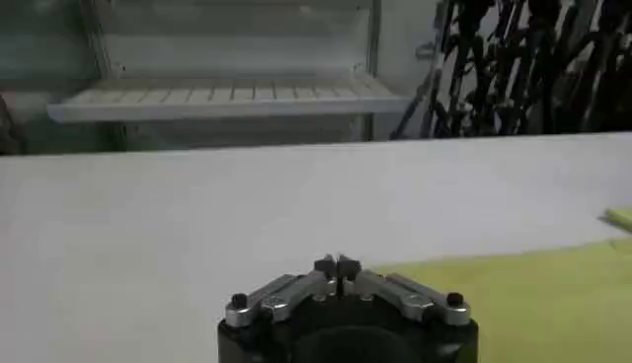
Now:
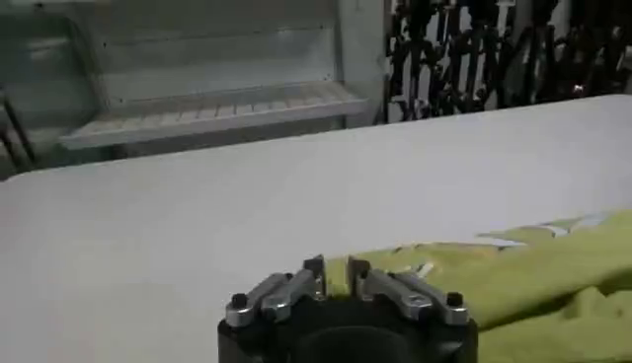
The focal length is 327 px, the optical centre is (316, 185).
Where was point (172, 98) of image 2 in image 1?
[182, 71]
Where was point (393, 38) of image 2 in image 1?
[436, 30]
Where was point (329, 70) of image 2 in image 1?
[361, 59]
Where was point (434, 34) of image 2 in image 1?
[492, 28]
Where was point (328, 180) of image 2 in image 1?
[396, 223]
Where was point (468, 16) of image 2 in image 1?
[527, 12]
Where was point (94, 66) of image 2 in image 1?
[96, 25]
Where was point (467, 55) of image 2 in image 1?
[519, 58]
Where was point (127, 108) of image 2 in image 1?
[130, 77]
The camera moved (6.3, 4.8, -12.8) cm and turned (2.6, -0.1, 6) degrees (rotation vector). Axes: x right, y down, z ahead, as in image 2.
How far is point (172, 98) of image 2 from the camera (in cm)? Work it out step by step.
Match in image 1: (182, 71)
Lens distortion: small
Without the rotation = (182, 71) rotated by (-2.6, 0.1, -6) degrees = (174, 102)
Shift in y = 102 - 98 = 4 px, too small to triangulate
Estimated depth ≈ 123.1 cm
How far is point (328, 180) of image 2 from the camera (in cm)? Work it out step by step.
Match in image 1: (396, 223)
Lens distortion: small
Without the rotation = (396, 223) rotated by (-2.6, 0.1, -6) degrees = (401, 229)
Shift in x = 401 - 328 = 73 px
Pixels from centre = 401 - 316 = 85 px
Depth = (focal length · move right - pixels from centre · move ahead) / shift = (327 · 6.3 - 85 · (-12.8)) / 73 = (2060.1 - (-1088)) / 73 = 3148.1 / 73 = 43.1 cm
